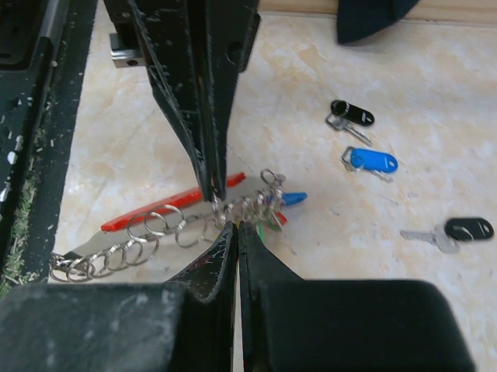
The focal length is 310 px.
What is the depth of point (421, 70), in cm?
36.2
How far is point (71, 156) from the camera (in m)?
0.27
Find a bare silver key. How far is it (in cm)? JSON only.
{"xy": [338, 124], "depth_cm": 31.0}
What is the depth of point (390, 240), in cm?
26.5
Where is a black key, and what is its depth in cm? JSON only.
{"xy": [467, 229], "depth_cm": 27.2}
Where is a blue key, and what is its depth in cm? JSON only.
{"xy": [365, 159], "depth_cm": 29.0}
